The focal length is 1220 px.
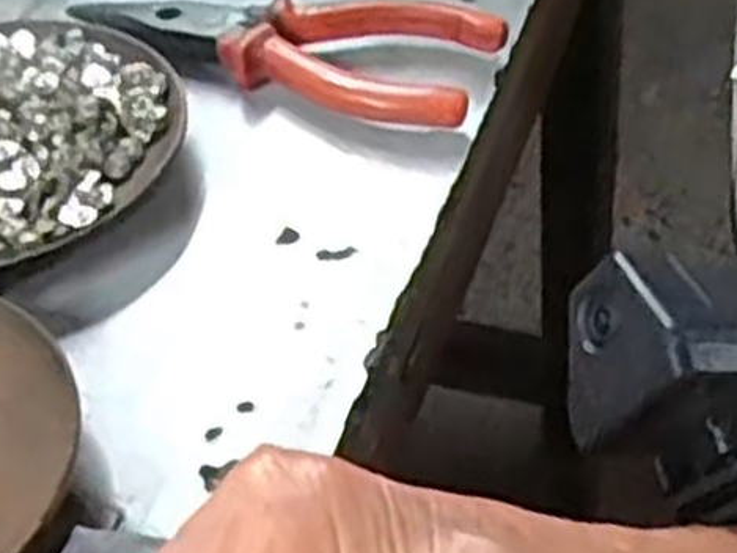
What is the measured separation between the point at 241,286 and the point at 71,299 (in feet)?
0.147

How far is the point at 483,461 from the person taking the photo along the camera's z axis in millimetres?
855

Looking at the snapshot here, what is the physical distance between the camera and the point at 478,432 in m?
0.853

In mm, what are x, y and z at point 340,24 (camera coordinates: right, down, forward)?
(-9, -82, 405)

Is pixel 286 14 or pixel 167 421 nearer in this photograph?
pixel 167 421

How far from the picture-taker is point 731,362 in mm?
191

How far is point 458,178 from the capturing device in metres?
0.367

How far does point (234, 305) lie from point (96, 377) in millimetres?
41

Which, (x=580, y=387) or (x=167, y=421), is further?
(x=167, y=421)

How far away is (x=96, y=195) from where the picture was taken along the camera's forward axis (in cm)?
35.5

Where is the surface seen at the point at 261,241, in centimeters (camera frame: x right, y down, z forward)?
(-3.0, -1.0, 35.6)

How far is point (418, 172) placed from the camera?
36.6cm

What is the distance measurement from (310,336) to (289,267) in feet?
0.094

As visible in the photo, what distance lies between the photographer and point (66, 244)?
1.125 ft

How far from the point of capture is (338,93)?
386mm

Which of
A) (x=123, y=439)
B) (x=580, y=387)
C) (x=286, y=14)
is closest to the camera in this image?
(x=580, y=387)

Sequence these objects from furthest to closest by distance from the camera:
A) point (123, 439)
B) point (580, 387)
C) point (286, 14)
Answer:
1. point (286, 14)
2. point (123, 439)
3. point (580, 387)

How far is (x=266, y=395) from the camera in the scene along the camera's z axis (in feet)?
1.022

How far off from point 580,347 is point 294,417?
4.44 inches

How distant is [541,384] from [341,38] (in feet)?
1.574

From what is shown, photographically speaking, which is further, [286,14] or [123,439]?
[286,14]

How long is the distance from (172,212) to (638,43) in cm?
121.8

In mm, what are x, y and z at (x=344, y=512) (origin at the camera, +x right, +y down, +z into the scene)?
(-3, 31, 159)
